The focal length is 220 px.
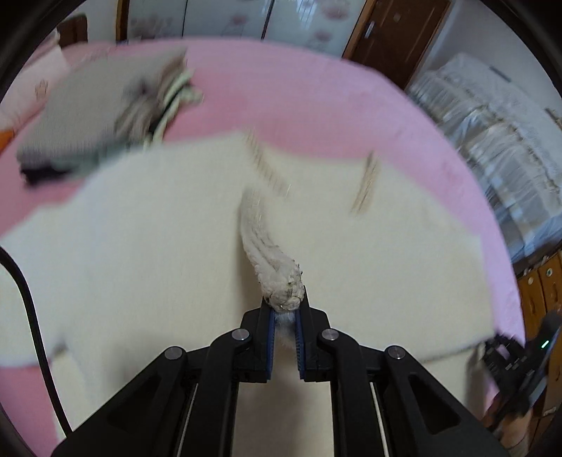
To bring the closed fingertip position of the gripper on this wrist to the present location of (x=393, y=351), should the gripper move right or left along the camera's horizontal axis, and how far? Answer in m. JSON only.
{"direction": "right", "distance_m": 0.042}

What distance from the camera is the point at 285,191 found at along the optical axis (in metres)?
0.221

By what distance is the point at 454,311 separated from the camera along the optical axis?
197 mm

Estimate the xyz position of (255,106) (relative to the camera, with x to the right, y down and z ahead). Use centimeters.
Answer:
(-4.4, -24.1, 34.0)

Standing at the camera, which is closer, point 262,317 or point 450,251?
point 262,317

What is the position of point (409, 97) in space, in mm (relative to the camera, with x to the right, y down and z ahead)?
(1041, -1134, 1225)

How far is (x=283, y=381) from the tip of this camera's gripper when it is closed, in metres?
0.068

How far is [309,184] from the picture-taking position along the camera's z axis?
23.4 cm

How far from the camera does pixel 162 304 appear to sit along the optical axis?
137 millimetres

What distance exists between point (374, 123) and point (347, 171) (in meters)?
0.272

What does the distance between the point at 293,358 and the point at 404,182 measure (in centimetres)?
28.7

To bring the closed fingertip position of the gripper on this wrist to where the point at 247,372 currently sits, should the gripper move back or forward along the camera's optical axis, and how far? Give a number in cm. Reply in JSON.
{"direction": "back", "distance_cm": 6.8}

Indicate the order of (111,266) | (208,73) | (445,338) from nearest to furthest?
(111,266)
(445,338)
(208,73)

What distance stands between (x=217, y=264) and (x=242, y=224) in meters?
0.038

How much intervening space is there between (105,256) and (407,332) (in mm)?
285

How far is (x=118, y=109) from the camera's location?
0.566ft

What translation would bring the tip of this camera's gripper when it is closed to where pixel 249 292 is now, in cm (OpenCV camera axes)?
(-2.3, 0.6, 2.9)

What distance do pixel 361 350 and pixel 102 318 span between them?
17.7 cm

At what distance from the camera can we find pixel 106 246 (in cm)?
14.3

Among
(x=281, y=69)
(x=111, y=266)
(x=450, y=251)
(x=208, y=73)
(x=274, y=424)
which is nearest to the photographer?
(x=274, y=424)

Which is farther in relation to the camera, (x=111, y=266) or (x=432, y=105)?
(x=432, y=105)

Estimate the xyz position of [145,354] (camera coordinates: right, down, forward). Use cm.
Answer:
(-9.6, 8.3, 11.6)

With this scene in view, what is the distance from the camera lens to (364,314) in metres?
0.170

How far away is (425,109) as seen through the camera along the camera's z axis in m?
1.078

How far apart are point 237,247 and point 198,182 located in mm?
81

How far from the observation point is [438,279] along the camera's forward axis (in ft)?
0.698
